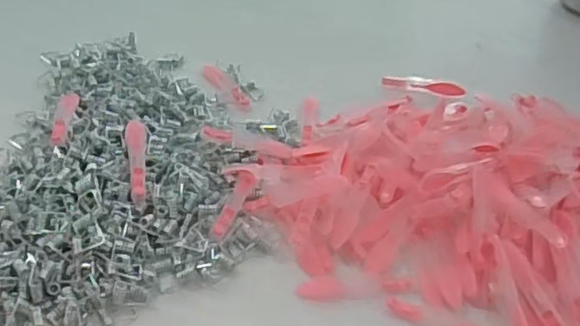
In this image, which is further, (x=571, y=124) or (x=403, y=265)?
(x=571, y=124)

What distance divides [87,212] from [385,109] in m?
0.257

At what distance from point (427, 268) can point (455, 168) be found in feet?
0.263

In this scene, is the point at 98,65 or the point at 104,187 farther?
the point at 98,65

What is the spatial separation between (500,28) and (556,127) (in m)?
0.292

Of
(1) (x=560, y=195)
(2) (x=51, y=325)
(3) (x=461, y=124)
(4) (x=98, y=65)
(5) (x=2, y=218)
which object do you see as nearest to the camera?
(2) (x=51, y=325)

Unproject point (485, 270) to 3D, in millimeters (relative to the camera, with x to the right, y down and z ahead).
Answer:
(131, 72, 417)

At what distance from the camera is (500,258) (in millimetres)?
411

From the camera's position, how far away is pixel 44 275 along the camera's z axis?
1.286 feet

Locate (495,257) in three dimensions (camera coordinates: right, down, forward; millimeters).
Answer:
(137, 63, 414)

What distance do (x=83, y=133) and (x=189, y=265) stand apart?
0.480ft

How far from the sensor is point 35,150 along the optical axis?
0.475m

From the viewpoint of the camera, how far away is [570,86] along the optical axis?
72.4 cm

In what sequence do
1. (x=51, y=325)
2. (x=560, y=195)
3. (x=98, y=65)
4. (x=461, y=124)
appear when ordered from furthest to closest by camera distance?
(x=98, y=65) → (x=461, y=124) → (x=560, y=195) → (x=51, y=325)

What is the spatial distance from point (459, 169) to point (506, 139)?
81mm

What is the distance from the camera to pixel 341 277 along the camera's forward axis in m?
0.423

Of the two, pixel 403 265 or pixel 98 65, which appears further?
pixel 98 65

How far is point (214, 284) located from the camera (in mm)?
414

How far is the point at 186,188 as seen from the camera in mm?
455

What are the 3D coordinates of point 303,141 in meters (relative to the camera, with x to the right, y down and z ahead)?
(0.012, -0.018, 0.518)

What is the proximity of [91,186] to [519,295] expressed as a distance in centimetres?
29.7

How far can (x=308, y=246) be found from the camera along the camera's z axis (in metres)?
0.430

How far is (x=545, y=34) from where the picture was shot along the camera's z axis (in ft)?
2.425
